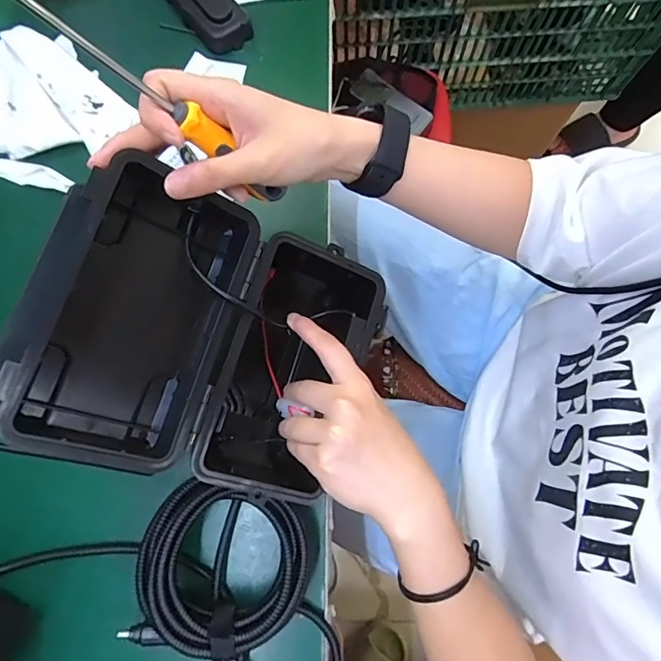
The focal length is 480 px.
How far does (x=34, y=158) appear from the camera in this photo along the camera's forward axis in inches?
18.28

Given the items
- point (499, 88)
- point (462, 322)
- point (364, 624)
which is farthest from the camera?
point (364, 624)

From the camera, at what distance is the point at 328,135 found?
11.84 inches

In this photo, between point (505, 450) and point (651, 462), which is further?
point (505, 450)

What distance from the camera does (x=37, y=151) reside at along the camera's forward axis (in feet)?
1.517

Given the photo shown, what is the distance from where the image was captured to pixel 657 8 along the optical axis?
0.718 metres

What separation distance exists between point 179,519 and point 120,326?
0.498ft

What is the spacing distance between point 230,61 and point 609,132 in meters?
1.017

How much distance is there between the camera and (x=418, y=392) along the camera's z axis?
0.656 m

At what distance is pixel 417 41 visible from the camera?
0.775 meters

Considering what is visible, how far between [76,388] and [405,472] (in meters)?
0.239

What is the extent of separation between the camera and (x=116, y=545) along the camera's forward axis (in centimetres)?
40.4

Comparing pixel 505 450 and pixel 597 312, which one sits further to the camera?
pixel 505 450

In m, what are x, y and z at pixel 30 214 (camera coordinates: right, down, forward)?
(-0.279, -0.108, 0.455)

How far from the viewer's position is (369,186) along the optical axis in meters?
0.341

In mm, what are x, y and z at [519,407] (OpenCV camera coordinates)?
(187, 75, 473)

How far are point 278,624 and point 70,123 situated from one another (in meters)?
0.475

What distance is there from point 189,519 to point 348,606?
0.806m

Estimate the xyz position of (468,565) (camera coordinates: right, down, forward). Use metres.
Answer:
(0.096, 0.163, 0.338)

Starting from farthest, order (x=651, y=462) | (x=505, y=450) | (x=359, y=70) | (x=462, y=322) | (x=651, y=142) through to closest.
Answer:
(x=651, y=142) → (x=359, y=70) → (x=462, y=322) → (x=505, y=450) → (x=651, y=462)

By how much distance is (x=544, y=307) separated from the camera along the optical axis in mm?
473

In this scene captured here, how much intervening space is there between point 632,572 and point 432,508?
11.8cm

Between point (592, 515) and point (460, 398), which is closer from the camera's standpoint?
point (592, 515)
